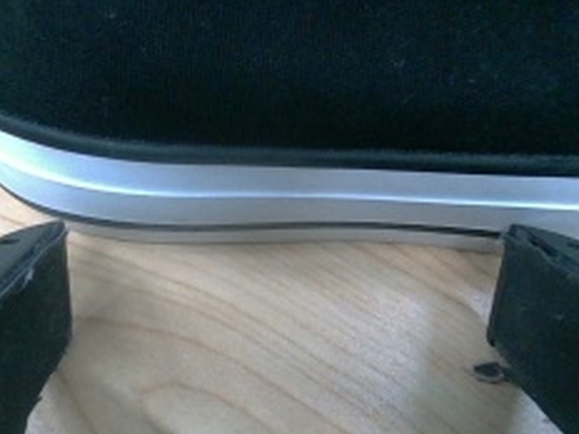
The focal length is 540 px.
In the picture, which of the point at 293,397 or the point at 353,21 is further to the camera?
the point at 293,397

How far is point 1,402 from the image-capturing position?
2.51 inches

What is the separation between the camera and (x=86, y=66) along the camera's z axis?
0.07 meters

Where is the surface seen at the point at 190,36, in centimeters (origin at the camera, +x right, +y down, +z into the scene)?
(-1.4, -2.5, 7.4)

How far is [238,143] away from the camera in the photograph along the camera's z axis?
0.284 ft

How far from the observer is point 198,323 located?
10.2cm

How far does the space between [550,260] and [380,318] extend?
0.04m

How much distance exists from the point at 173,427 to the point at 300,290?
0.115ft

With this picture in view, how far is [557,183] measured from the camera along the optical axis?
0.09 metres

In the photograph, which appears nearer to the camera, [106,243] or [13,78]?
[13,78]

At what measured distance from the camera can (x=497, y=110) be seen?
0.09 metres

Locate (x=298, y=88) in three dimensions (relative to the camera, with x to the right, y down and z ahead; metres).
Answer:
(0.001, -0.019, 0.080)

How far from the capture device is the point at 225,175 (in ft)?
0.29

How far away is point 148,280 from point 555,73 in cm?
7.7

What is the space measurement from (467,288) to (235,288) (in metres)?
0.05

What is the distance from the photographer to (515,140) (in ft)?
0.29

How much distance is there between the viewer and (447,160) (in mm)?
90

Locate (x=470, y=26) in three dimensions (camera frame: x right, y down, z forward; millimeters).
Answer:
(24, -25, 76)

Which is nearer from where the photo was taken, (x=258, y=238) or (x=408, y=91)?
(x=408, y=91)
